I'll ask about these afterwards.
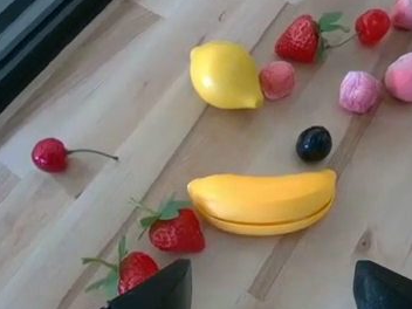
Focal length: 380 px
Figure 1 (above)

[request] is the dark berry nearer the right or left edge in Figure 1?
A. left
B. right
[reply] B
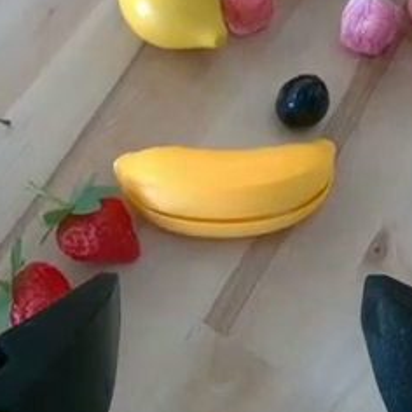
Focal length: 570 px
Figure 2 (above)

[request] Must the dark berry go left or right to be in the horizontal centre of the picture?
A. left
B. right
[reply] A
